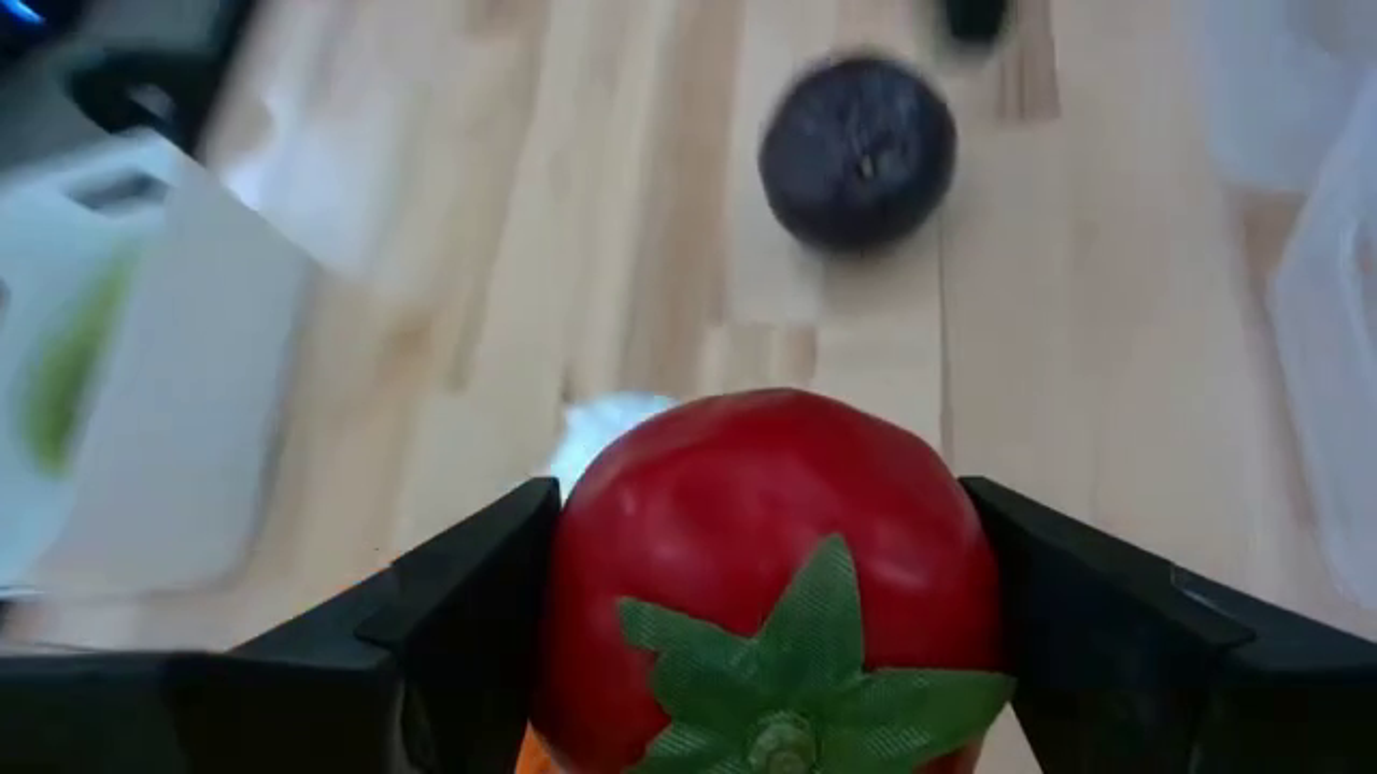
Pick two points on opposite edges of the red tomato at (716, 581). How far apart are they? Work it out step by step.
Real span ≈ 5.4 cm
Endpoints: (549, 581), (997, 581)
Span in pixels = 997 - 549 = 448 px
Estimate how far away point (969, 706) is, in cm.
7.6
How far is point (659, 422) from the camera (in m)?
0.092
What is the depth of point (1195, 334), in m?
0.218
